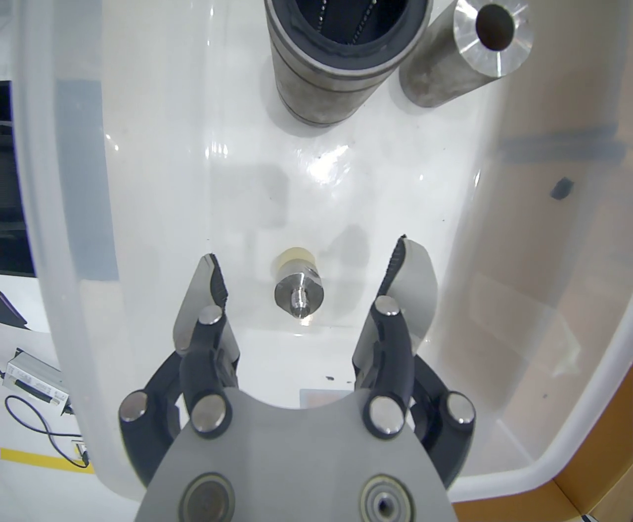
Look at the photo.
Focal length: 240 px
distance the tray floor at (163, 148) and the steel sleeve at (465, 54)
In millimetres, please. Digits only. 150
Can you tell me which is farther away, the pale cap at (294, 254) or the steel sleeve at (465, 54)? pale cap
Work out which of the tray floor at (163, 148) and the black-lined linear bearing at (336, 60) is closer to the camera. black-lined linear bearing
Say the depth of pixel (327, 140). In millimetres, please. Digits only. 139
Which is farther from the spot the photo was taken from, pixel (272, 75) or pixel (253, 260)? pixel (253, 260)
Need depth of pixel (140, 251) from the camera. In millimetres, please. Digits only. 140
